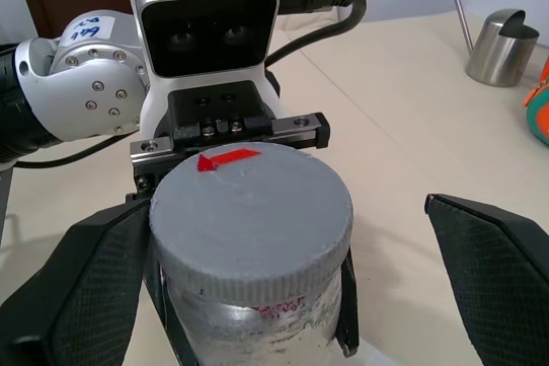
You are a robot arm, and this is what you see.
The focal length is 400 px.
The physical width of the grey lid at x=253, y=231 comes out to 4.7 cm.
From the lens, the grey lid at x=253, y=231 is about 9.1 cm away.
